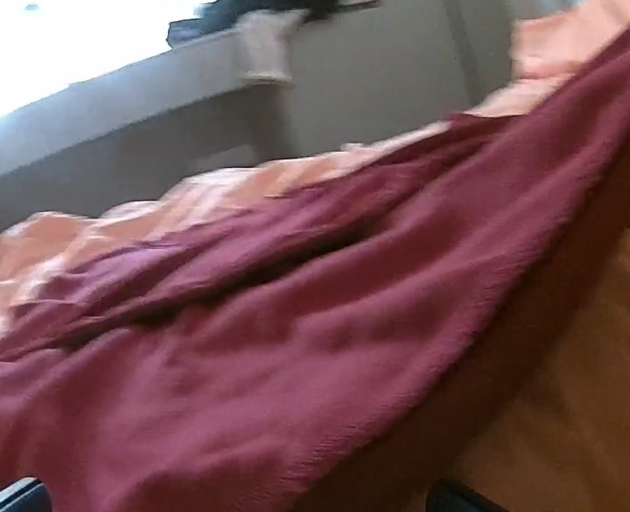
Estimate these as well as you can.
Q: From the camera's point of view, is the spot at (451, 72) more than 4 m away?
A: nope
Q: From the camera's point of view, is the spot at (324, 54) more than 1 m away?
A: yep
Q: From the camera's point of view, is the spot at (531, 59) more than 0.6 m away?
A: yep
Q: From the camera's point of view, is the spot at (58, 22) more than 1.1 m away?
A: yep
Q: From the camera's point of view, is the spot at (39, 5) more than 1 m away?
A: yep
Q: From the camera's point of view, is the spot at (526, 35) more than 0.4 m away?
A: yep
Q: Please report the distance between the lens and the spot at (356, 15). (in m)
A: approximately 1.93 m
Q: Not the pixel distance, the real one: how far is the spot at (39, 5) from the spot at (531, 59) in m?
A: approximately 2.11 m
